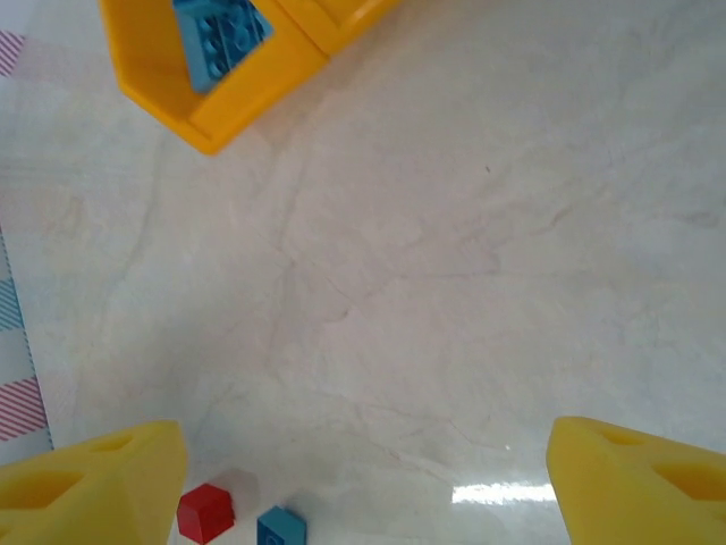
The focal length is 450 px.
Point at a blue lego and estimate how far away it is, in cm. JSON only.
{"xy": [280, 527], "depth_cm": 31.6}
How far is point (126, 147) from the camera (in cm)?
43.4
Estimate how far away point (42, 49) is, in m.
0.533
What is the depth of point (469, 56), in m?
0.216
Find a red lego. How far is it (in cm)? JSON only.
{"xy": [205, 513], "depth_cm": 36.6}
